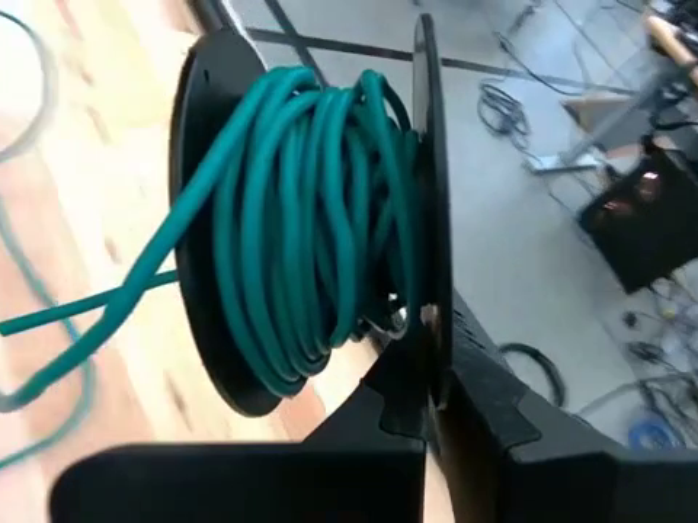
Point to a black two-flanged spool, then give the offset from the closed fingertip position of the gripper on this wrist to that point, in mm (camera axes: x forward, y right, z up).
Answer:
(198,262), offset (-22, -46, 19)

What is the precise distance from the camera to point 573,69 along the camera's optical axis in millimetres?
3429

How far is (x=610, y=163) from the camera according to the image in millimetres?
2764

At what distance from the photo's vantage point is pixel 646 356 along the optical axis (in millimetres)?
1834

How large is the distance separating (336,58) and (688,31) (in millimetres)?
1497

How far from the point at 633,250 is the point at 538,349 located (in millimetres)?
853

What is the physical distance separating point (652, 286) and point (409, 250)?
8.157 feet

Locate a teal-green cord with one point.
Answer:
(311,218)

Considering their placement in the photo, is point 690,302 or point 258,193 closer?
point 258,193

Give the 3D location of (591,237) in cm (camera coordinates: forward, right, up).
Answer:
(217.5, 116.4, 11.5)

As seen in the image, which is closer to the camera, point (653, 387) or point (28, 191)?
point (28, 191)

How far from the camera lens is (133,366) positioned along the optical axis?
0.241m

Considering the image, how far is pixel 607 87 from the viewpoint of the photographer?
342.6cm

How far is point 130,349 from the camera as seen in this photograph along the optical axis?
245 mm

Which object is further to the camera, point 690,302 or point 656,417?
point 690,302

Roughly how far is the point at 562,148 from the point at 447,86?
2.635 feet

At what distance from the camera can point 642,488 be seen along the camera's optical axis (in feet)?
0.112

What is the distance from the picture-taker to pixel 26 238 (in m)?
0.251

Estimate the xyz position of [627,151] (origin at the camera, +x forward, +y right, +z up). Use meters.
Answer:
(2.736, 1.696, 0.669)
